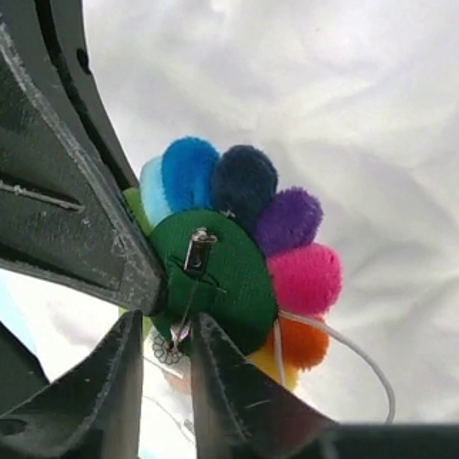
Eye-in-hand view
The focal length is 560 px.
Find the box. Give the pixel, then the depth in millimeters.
Not found
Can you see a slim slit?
Yes
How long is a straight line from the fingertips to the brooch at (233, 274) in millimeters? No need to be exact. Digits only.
23
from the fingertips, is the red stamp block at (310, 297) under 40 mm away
Not visible
